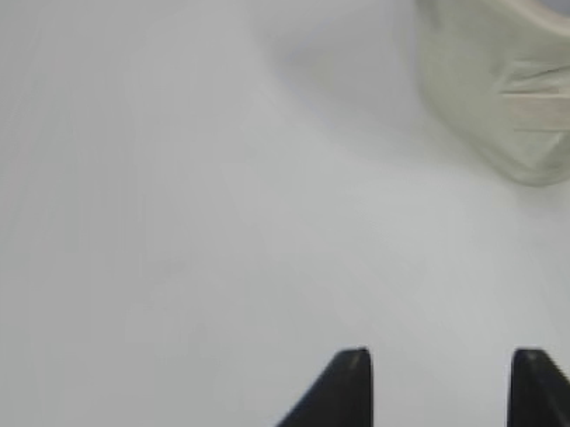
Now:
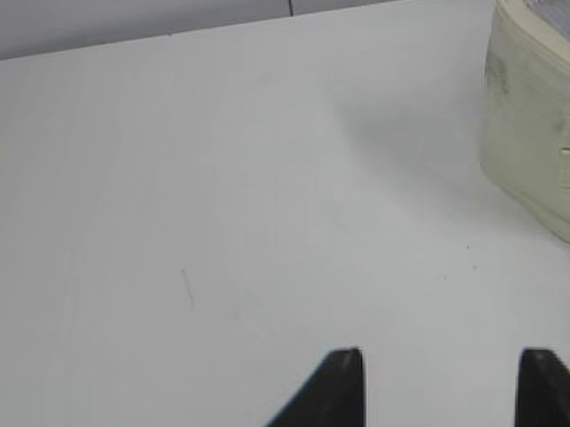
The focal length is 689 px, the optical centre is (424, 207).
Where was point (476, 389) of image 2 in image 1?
[423, 343]
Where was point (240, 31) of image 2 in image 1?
out of view
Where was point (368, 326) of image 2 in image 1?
[310, 285]
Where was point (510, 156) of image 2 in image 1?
[447, 93]
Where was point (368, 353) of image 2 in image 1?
[312, 314]
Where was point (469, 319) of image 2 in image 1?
[413, 270]
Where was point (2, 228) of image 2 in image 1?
out of view
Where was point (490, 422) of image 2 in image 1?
[439, 375]
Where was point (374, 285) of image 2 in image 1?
[313, 240]
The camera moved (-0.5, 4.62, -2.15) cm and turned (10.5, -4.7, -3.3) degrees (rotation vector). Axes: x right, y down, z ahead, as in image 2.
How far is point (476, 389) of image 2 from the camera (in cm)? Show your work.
In image 1: (423, 343)
Lens distortion: small
Corrected for the turn = (423, 343) rotated by (-10.5, 4.7, 3.3) degrees = (469, 483)
Shift in y = 483 − 389 = 94 px
Pixels from centre = 483 − 207 = 276 px
Depth = (focal length × move down − pixels from centre × move ahead) / shift = (689 × 4.62 − 276 × (-2.15)) / 94 = (3183.18 − (-593.4)) / 94 = 3776.58 / 94 = 40.2 cm
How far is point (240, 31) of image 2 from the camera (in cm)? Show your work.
In image 1: out of view, so can't triangulate
Estimated depth ≈ 65.3 cm
